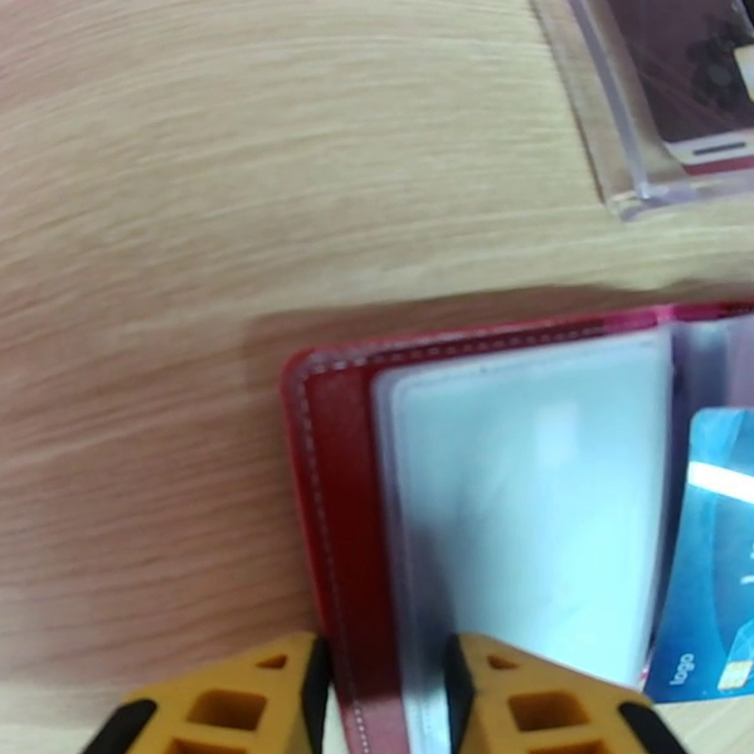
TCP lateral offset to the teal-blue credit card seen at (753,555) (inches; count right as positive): 3.2
